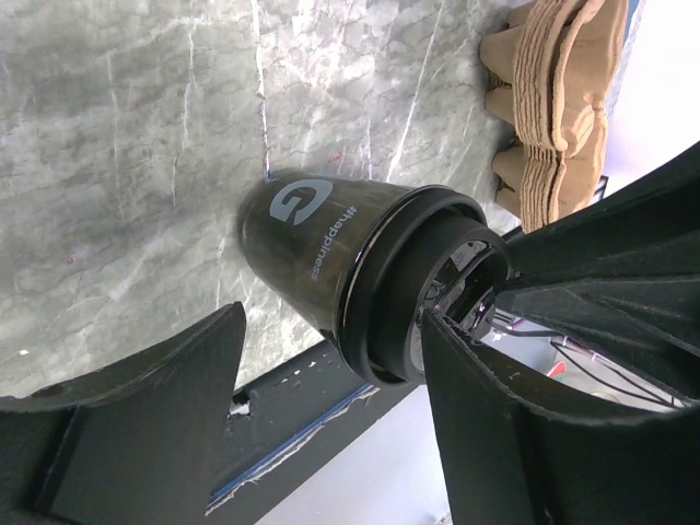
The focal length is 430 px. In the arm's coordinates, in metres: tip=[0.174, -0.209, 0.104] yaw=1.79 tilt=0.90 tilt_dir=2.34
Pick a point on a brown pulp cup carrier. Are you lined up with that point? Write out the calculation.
Brown pulp cup carrier: pixel (552, 62)
Going straight down, the gripper lands at: (194, 240)
Offset right in the picture ≈ 0.225 m
Offset up in the picture ≈ 0.079 m
Picture right, in the arm's axes = (cos(yaw), sin(yaw)) = (cos(1.79), sin(1.79)) = (-0.217, 0.976)
Picture up, in the arm's axes = (-sin(yaw), cos(yaw)) = (-0.976, -0.217)
Move = offset right · picture right + offset up · picture up = 0.225 · (-0.217, 0.976) + 0.079 · (-0.976, -0.217) = (-0.126, 0.202) m
Goal = tip + move = (0.174, -0.209) + (-0.126, 0.202) = (0.048, -0.007) m
Length of the move = √((-0.126)² + 0.202²) = 0.238 m
Lined up (within 0.02 m)? 0.238 ≥ 0.02, so no
